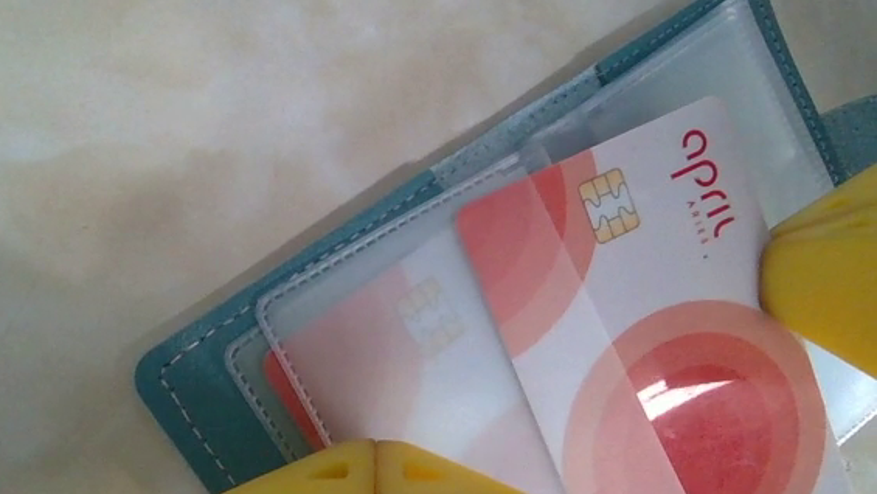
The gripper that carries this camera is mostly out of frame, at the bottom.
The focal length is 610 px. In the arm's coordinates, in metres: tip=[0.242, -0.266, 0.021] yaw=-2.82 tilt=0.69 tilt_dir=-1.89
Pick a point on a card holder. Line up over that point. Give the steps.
Card holder: at (202, 393)
Where the gripper would land: (354, 461)
Gap right in the image ≈ -0.025 m
Gap up in the image ≈ 0.013 m
Image right, in the arm's axes = (cos(yaw), sin(yaw)) = (cos(-2.82), sin(-2.82)) = (-0.949, -0.316)
Image up, in the arm's axes = (-sin(yaw), cos(yaw)) = (0.316, -0.949)
Move = gap right · image right + gap up · image up = -0.025 · (-0.949, -0.316) + 0.013 · (0.316, -0.949) = (0.028, -0.004) m
Goal = tip + move = (0.242, -0.266) + (0.028, -0.004) = (0.270, -0.270) m
Distance to move = √(0.028² + (-0.004)²) = 0.028 m
Already lined up (within 0.02 m)? 0.028 ≥ 0.02, so no
